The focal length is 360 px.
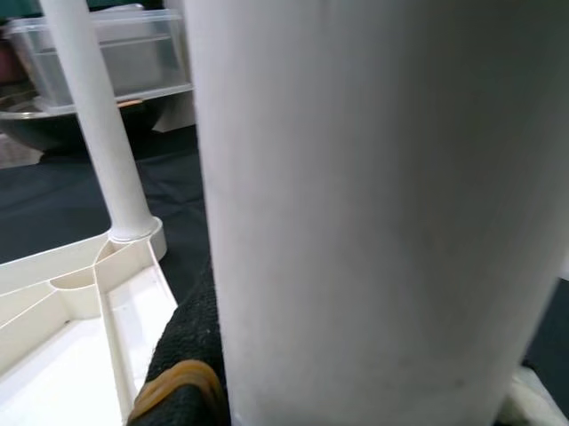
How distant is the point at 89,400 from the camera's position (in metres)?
0.20

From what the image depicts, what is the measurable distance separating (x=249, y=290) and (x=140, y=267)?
270 mm

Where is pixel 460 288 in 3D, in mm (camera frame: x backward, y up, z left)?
(-48, -11, -24)

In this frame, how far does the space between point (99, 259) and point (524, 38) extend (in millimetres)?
302

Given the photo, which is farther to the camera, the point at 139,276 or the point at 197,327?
the point at 139,276

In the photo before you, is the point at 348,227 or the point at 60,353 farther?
the point at 60,353

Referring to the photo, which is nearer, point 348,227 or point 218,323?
point 348,227

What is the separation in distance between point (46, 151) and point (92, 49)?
14.33 inches

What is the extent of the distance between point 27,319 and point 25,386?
0.05 m

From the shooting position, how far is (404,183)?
0.04m

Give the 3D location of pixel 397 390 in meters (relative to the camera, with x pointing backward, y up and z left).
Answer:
(-0.056, -0.029, -0.018)

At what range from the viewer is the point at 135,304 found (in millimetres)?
266

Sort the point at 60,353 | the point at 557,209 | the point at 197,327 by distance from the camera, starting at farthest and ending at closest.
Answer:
the point at 60,353 > the point at 197,327 > the point at 557,209

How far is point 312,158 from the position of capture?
4.4cm

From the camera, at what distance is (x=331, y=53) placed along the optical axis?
0.04m

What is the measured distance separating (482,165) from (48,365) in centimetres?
26.8

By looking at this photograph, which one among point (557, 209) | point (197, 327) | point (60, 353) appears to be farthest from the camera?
point (60, 353)

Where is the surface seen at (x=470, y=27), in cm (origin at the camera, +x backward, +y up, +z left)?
(-3.6, 1.8, -1.9)

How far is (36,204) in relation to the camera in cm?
40.4

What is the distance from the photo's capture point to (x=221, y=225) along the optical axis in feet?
0.18

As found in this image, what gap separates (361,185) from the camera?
4.4cm

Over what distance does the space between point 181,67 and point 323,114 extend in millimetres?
610

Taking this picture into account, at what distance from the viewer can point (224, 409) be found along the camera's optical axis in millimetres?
63
